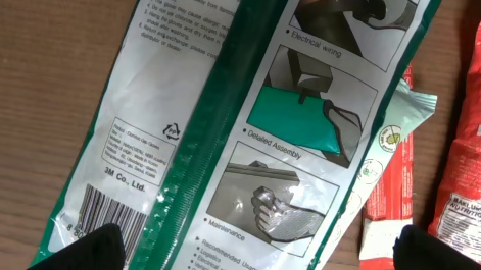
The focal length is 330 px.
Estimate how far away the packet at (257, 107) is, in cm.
15.8
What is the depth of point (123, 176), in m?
0.162
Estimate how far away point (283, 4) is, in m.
0.145
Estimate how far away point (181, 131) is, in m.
0.156
